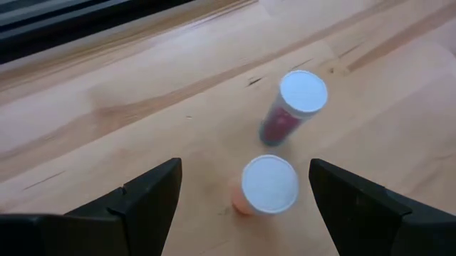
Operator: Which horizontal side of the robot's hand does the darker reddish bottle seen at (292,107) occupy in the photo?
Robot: right
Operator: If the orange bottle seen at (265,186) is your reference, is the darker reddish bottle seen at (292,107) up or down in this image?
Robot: up
